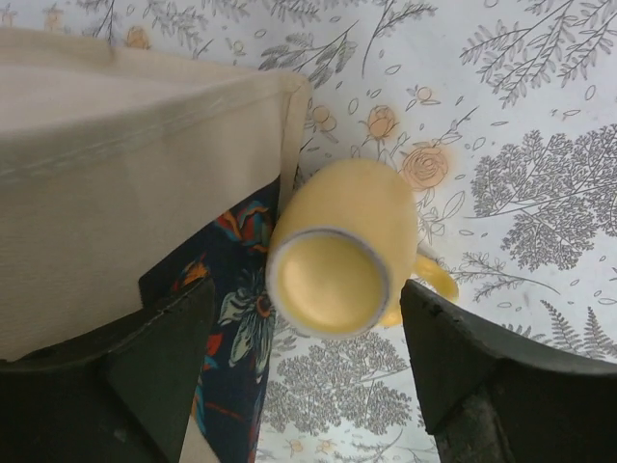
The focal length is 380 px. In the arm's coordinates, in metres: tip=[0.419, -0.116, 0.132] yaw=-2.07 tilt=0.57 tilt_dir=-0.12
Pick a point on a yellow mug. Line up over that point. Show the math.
Yellow mug: at (343, 258)
Going straight down, the gripper lands at: (313, 269)
Gap right in the picture ~ 0.013 m
Gap up in the picture ~ 0.007 m
Picture right, in the arm's axes = (cos(yaw), sin(yaw)) = (cos(-2.07), sin(-2.07)) = (-0.479, -0.878)
Picture up, in the arm's axes = (-sin(yaw), cos(yaw)) = (0.878, -0.479)
Move = gap right * picture right + gap up * picture up = 0.013 * (-0.479, -0.878) + 0.007 * (0.878, -0.479) = (0.000, -0.015) m
New position = tip + move = (0.419, -0.116) + (0.000, -0.015) = (0.419, -0.131) m
Length of the move = sqrt(0.000**2 + (-0.015)**2) = 0.015 m
Lined up to begin with (within 0.02 m)? 0.015 < 0.02, so yes
